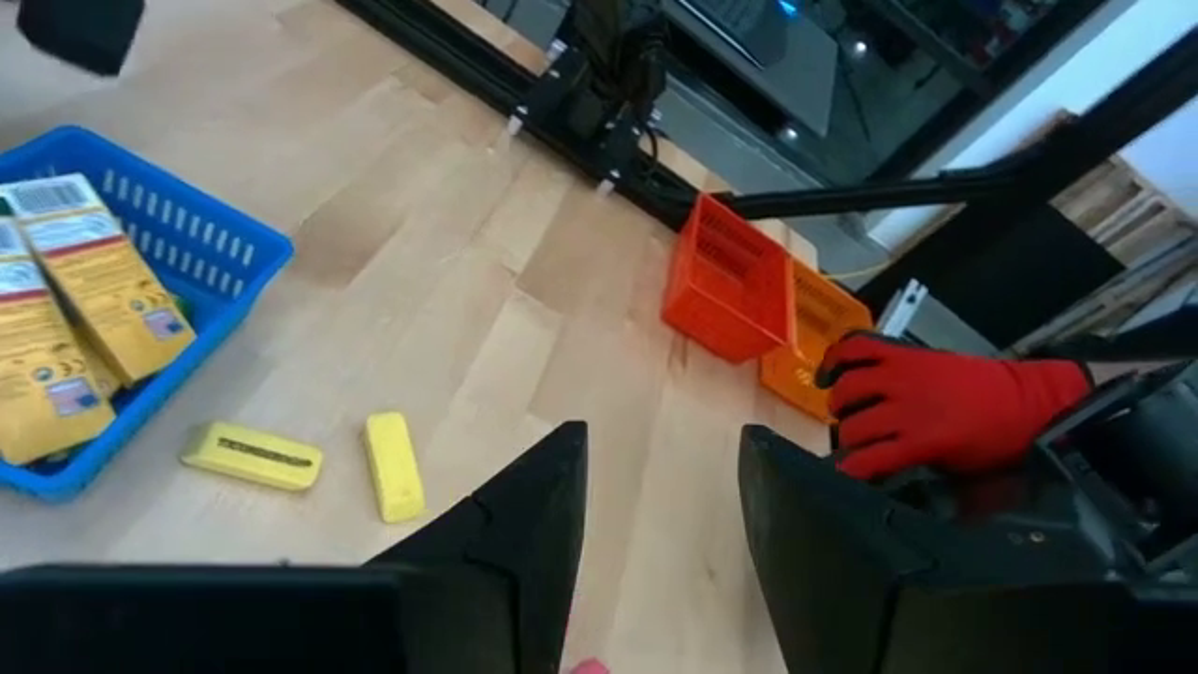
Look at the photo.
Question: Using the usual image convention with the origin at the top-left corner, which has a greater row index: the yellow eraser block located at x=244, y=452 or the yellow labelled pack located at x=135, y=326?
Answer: The yellow eraser block.

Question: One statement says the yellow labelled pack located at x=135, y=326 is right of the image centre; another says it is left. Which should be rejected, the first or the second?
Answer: The first.

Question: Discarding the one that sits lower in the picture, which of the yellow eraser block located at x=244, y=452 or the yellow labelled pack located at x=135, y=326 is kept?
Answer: The yellow labelled pack.

